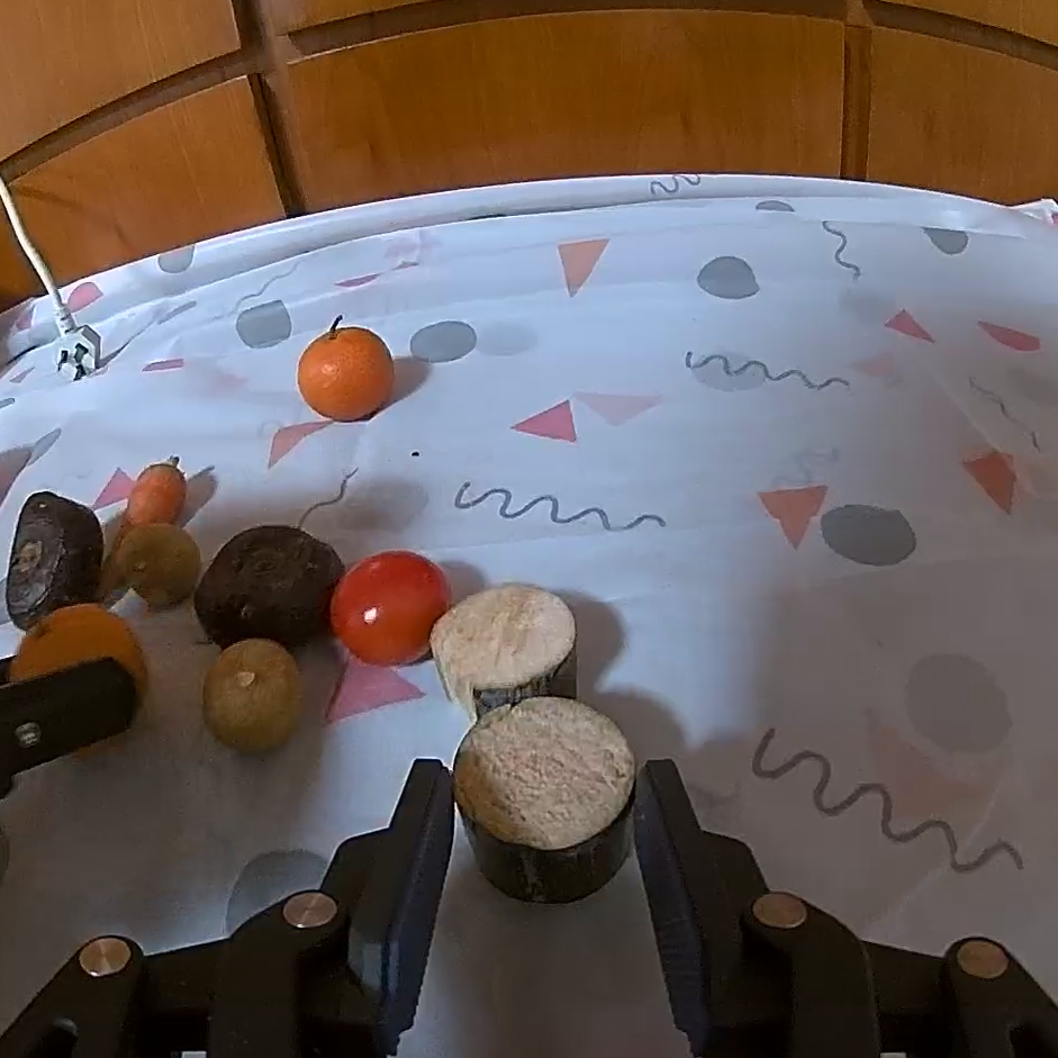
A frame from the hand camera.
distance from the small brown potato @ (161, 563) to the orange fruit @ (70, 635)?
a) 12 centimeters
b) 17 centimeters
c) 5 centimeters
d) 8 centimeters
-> c
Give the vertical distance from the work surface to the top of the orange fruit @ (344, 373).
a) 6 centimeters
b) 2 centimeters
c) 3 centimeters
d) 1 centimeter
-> c
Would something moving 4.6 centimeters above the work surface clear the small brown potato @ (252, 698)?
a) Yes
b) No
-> a
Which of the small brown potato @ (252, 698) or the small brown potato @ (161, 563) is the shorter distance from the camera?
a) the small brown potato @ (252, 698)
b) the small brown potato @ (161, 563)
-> a
